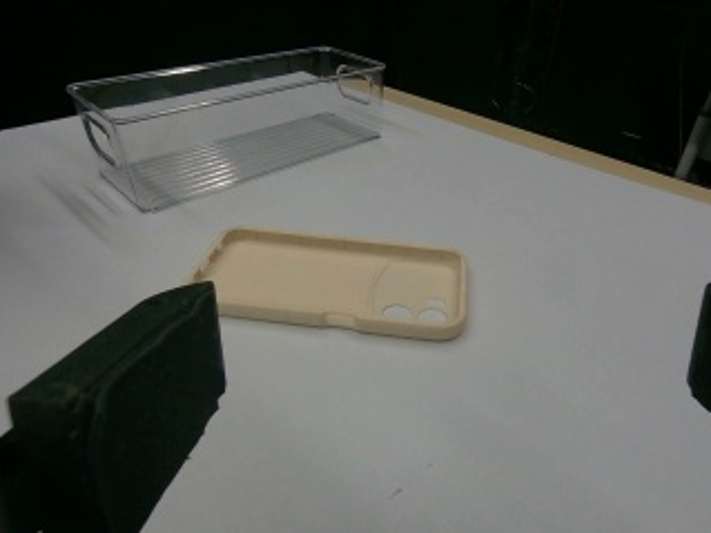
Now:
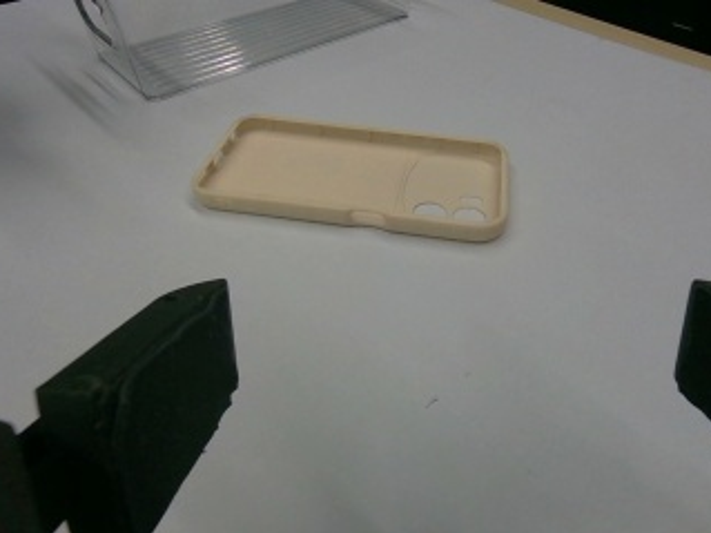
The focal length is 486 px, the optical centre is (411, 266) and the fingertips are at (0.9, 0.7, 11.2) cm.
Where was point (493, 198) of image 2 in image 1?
[454, 300]
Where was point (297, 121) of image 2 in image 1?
[278, 232]
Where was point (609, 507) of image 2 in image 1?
out of view
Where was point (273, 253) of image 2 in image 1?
[251, 353]
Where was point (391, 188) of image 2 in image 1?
[361, 292]
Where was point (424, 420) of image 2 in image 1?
[388, 511]
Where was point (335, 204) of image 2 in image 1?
[310, 307]
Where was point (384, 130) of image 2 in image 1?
[356, 239]
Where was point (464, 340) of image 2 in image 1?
[427, 432]
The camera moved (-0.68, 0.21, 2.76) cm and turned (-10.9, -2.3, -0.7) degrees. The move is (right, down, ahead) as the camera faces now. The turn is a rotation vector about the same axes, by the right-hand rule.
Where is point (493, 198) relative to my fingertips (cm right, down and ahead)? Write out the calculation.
In image 1: (454, 300)
Lens distortion: small
Without the rotation = (454, 300) rotated by (10.9, 2.3, 0.7) degrees = (474, 208)
Shift in x = 474 − 493 = -19 px
Pixels from centre = 474 − 411 = 63 px
Depth = (focal length × move right − pixels from centre × move ahead) / shift = (486 × (-0.68) − 63 × 2.76) / (-19) = (-330.48 − 173.88) / (-19) = -504.36 / (-19) = 26.5 cm
Right of the camera = (x − centre x) × depth / focal length = (493 − 411) × 26.5 / 486 = 4.5 cm
Down from the camera = (y − centre y) × depth / focal length = (198 − 266) × 26.5 / 486 = -3.7 cm
Offset = (right, down, depth) − fingertips = (4.5, -3.7, 26.5) − (0.9, 0.7, 11.2) = (3.6, -4.4, 15.3) cm
If I closed now, would that point be between the fingertips? no
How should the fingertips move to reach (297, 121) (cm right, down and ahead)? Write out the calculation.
In image 1: (278, 232)
Lens distortion: small
Without the rotation = (278, 232) rotated by (10.9, 2.3, 0.7) degrees = (296, 136)
Shift in y = 136 − 121 = 15 px
Pixels from centre = 136 − 266 = -130 px
Depth = (focal length × move down − pixels from centre × move ahead) / shift = (486 × 0.21 − (-130) × 2.76) / 15 = (102.06 − (-358.8)) / 15 = 460.86 / 15 = 30.7 cm
Right of the camera = (x − centre x) × depth / focal length = (297 − 411) × 30.7 / 486 = -7.2 cm
Down from the camera = (y − centre y) × depth / focal length = (121 − 266) × 30.7 / 486 = -9.2 cm
Offset = (right, down, depth) − fingertips = (-7.2, -9.2, 30.7) − (0.9, 0.7, 11.2) = (-8.1, -9.9, 19.5) cm
If I closed now, would that point be between the fingertips? no
